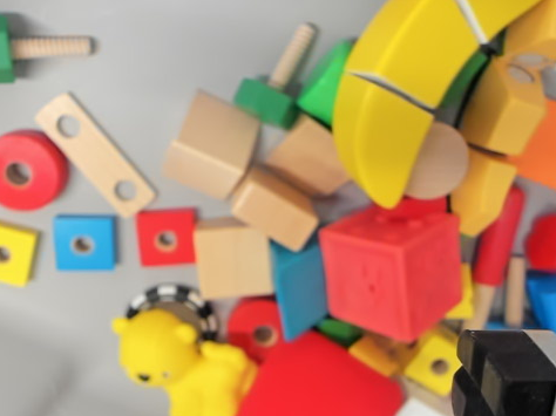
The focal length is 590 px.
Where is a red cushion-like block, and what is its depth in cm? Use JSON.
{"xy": [391, 267], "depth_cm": 30.9}
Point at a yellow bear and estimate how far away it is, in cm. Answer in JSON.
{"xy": [208, 376], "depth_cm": 36.3}
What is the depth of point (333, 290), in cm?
34.8
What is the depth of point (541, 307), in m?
0.367
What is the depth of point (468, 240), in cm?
37.7
